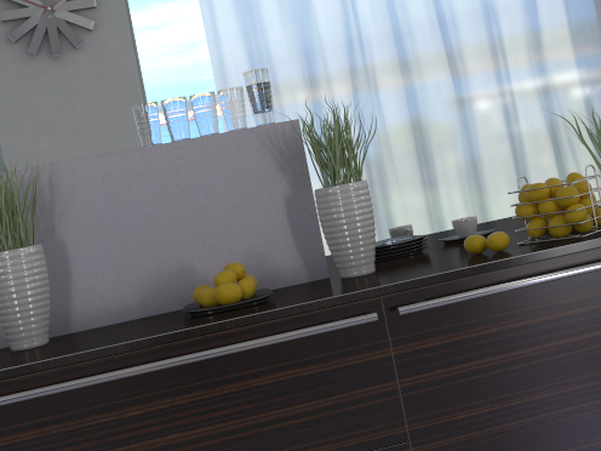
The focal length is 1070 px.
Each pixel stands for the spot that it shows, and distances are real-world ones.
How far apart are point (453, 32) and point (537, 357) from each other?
12.8 feet

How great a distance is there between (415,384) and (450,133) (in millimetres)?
3778

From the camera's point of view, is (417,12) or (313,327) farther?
(417,12)

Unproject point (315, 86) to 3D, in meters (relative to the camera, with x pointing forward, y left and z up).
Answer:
(6.03, -0.09, 0.78)

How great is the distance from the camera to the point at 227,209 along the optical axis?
2.93m

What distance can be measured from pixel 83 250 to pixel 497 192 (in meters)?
3.83

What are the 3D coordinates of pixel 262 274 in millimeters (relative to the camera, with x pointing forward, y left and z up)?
(2946, 104, -132)

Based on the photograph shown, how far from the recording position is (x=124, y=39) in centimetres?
570

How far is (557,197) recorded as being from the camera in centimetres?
279

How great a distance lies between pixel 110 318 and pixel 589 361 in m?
1.22

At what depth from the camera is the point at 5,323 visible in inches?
104

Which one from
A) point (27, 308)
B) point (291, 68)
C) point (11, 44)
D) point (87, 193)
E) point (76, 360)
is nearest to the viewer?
point (76, 360)

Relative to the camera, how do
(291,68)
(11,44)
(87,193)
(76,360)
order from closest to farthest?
1. (76,360)
2. (87,193)
3. (11,44)
4. (291,68)

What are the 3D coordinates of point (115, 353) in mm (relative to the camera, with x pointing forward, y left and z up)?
(2392, 408, -281)

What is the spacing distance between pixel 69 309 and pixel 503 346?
3.66 ft

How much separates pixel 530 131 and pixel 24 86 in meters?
2.89

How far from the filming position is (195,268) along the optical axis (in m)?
2.91

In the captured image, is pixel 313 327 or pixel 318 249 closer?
pixel 313 327

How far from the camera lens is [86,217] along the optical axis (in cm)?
284

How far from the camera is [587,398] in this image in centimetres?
264

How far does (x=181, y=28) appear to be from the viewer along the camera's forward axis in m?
6.05

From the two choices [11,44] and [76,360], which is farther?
[11,44]

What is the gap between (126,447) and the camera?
2400 mm
